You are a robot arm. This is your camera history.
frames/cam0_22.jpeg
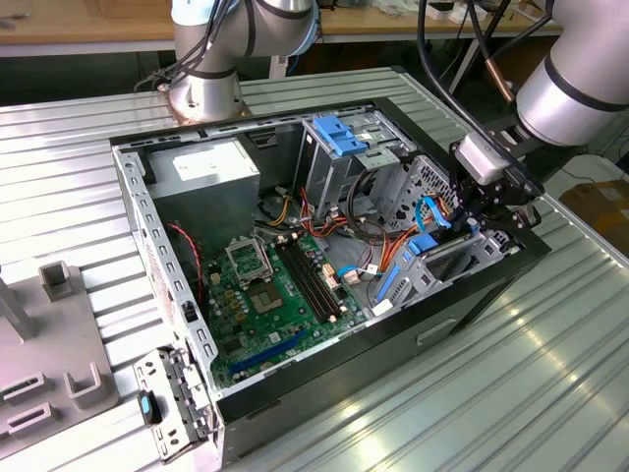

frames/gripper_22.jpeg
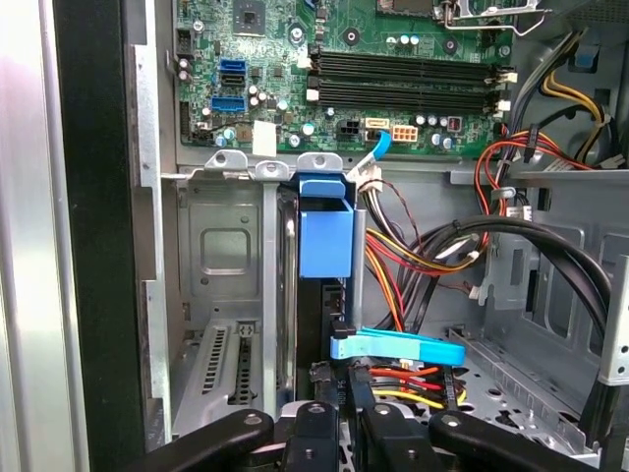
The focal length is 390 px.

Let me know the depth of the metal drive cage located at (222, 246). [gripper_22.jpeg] 30.1cm
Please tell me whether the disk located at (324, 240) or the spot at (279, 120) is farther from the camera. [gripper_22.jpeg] the spot at (279, 120)
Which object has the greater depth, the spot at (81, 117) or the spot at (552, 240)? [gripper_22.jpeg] the spot at (552, 240)
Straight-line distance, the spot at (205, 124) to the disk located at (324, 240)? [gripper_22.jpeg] 16.3cm
